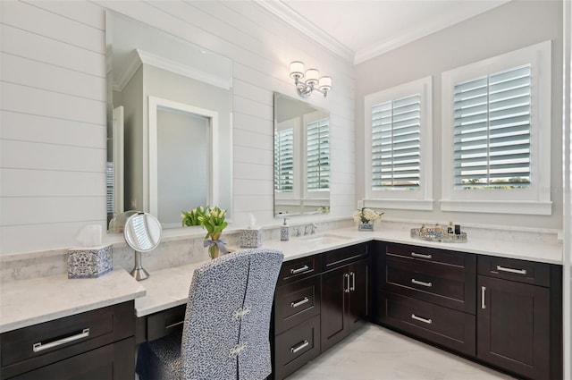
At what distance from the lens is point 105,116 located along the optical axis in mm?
1653

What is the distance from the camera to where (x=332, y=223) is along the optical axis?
3307 millimetres

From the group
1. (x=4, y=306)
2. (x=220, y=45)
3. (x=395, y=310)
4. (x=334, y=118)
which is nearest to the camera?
(x=4, y=306)

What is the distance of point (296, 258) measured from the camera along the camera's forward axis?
203 centimetres

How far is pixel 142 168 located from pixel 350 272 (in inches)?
74.4

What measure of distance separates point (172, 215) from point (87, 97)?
85 cm

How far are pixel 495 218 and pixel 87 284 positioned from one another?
313cm

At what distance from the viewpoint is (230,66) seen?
7.52 ft

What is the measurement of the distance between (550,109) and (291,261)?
242cm

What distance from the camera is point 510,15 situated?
2.53m

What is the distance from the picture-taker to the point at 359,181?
363 cm

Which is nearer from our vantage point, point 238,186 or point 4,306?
point 4,306

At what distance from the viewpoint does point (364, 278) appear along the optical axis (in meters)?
2.73

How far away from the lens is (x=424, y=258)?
97.7 inches

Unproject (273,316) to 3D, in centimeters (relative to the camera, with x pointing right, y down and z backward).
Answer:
(-9, 84, -189)

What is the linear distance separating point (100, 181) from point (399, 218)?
292 centimetres

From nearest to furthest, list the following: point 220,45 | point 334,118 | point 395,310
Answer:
point 220,45
point 395,310
point 334,118

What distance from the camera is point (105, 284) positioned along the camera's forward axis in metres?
1.32

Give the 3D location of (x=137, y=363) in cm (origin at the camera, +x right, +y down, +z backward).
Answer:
(-86, 100, -163)

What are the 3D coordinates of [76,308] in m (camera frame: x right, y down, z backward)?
(-0.80, 0.45, -1.08)

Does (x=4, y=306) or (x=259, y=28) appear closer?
(x=4, y=306)

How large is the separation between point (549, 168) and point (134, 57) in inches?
126

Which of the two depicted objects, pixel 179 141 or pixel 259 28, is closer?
pixel 179 141
